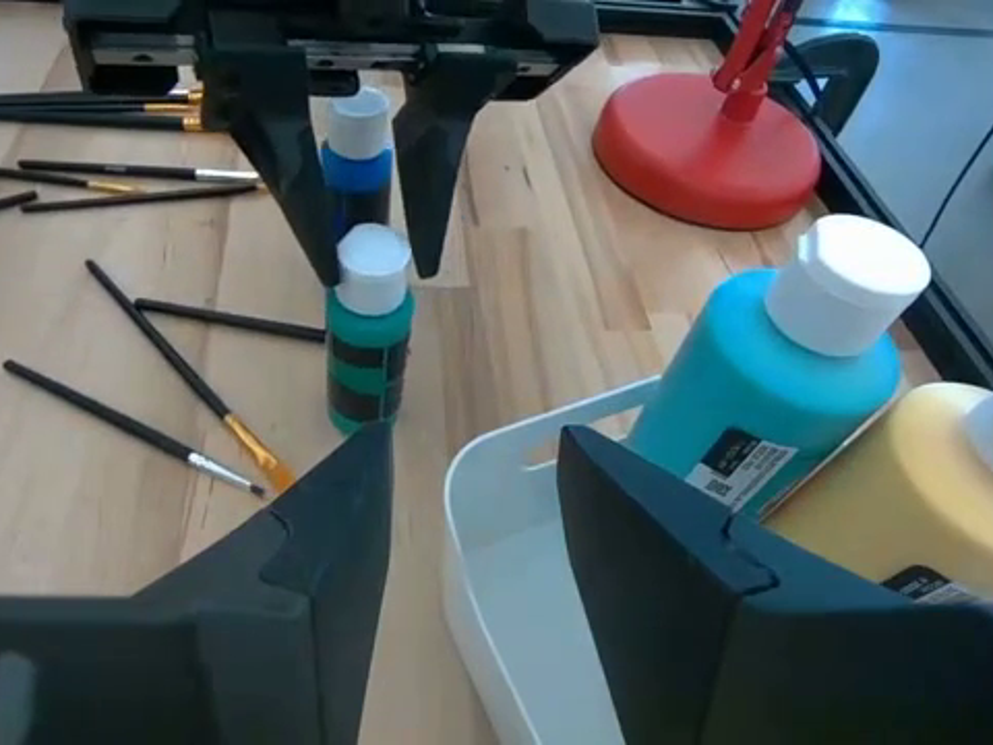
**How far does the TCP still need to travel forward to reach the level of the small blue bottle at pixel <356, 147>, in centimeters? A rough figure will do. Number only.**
22

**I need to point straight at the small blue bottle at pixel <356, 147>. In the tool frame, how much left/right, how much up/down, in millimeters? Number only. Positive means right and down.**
(-41, -45)

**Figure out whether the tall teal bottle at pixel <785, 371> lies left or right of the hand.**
right

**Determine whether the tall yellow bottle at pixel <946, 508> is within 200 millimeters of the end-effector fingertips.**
yes

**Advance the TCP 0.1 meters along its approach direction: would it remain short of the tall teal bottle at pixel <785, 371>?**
no

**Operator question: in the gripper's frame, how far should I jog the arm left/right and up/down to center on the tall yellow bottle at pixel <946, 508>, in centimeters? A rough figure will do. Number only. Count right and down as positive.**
(10, 2)

